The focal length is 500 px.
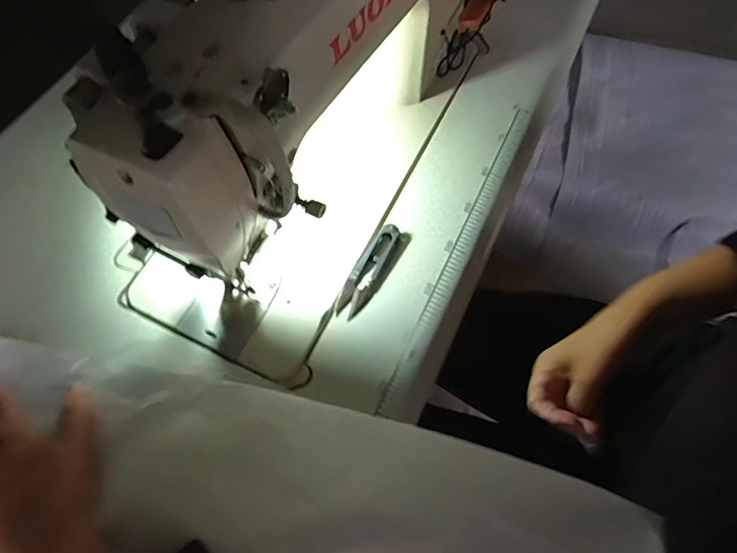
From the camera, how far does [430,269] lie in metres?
0.474

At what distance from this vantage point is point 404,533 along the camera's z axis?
0.307 meters

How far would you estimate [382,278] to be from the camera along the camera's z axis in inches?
18.21

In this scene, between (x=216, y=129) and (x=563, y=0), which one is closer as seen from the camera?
(x=216, y=129)

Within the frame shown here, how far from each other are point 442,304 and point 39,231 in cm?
44.4

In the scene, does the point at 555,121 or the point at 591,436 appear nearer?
the point at 591,436

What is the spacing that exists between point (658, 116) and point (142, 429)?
2.969 ft

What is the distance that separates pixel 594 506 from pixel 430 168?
1.170 feet

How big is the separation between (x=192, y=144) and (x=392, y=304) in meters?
0.245

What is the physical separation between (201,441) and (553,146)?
0.709 m

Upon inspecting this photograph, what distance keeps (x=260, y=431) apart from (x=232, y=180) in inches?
6.74

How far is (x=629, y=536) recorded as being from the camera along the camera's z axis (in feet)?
0.793

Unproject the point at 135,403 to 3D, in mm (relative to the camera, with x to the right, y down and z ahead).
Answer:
(-179, 97, 380)

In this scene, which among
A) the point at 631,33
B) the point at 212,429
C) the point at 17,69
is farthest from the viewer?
the point at 17,69

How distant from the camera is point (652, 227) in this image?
80.0cm

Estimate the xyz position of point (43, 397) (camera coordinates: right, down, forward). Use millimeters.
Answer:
(-261, 97, 399)

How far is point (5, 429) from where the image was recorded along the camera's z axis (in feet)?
1.247

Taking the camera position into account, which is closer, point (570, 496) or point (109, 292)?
point (570, 496)

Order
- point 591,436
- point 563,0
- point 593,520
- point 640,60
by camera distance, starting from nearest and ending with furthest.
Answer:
point 593,520
point 591,436
point 563,0
point 640,60

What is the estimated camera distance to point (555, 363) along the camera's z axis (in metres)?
0.458

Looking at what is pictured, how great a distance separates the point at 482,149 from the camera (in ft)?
1.811

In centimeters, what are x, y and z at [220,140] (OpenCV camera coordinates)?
(-7.9, -7.3, 26.6)

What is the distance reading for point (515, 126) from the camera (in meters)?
0.560
